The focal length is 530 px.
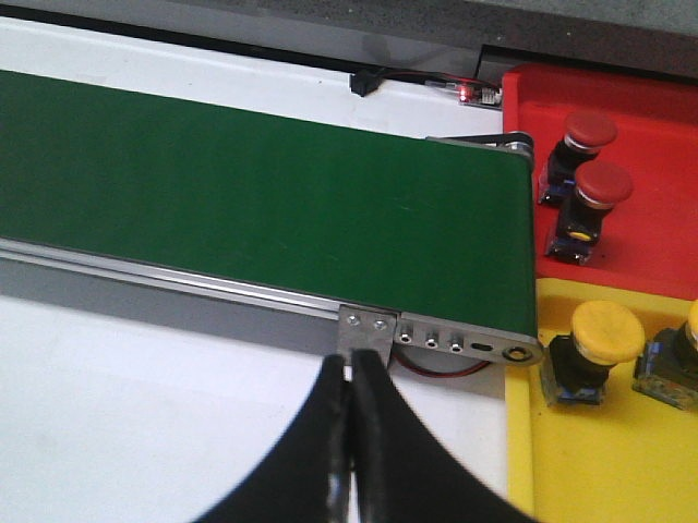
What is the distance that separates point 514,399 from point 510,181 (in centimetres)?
14.6

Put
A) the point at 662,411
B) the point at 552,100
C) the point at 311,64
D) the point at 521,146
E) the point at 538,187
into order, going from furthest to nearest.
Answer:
1. the point at 311,64
2. the point at 552,100
3. the point at 538,187
4. the point at 521,146
5. the point at 662,411

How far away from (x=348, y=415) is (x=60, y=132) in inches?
14.61

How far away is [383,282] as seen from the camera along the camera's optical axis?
0.31 metres

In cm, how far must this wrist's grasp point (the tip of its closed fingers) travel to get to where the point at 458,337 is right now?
19.2

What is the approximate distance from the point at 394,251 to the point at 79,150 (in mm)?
227

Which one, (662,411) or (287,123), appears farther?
(287,123)

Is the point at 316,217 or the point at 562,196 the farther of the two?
the point at 562,196

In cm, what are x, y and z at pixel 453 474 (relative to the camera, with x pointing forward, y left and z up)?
(7.0, -1.3, -2.9)

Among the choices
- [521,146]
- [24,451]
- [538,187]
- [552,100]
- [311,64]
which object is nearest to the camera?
[24,451]

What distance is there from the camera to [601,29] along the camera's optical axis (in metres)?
0.46

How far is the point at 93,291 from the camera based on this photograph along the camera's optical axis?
15.02 inches

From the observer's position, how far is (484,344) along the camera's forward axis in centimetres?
29.9

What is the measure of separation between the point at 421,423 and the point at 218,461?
0.26m

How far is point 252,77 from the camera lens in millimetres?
548

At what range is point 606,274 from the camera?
37.5cm

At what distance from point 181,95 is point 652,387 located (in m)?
0.47

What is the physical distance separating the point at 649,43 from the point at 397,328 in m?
0.35

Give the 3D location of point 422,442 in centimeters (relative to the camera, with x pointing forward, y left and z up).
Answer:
(7.9, -1.0, -2.8)

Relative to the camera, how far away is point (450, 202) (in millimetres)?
355

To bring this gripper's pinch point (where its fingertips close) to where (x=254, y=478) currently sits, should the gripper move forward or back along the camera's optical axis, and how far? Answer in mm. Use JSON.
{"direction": "back", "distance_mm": 46}

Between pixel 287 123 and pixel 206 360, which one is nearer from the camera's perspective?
pixel 206 360

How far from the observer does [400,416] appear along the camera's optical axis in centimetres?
8.6

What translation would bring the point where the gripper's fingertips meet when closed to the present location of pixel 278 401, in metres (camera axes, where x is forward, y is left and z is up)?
(0.222, 0.048, -0.064)

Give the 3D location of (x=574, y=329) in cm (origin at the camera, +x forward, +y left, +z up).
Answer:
(29.3, -12.1, -4.3)

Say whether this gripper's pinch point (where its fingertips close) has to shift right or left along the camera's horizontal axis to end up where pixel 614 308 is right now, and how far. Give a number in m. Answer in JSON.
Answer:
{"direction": "right", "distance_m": 0.145}

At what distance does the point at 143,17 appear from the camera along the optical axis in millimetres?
573
